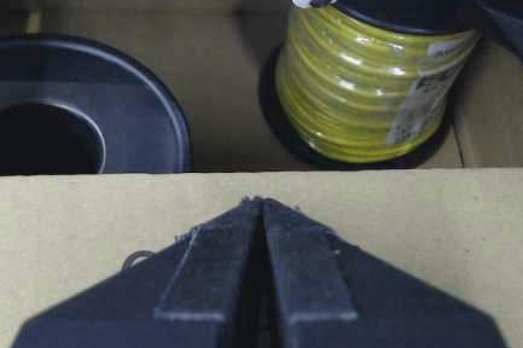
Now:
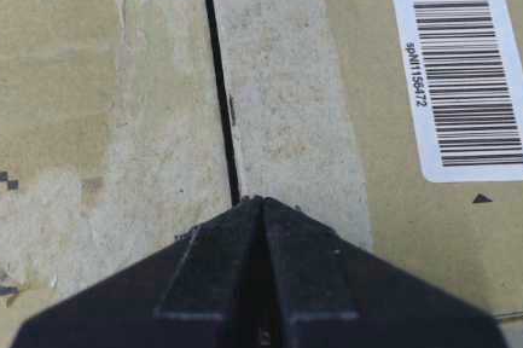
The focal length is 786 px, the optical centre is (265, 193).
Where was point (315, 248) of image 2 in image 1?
on the gripper
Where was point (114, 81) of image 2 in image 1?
hidden
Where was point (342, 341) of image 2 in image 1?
on the gripper
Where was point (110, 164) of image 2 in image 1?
out of view
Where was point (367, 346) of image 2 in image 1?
on the gripper
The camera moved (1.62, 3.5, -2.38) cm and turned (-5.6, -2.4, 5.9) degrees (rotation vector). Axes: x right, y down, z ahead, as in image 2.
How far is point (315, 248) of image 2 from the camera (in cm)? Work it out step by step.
Same point in image 1: it moves with the camera, so can't triangulate
Estimated depth ≈ 12.4 cm
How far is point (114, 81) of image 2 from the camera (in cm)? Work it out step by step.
Same point in image 1: hidden, so can't triangulate
Estimated depth ≈ 18.4 cm
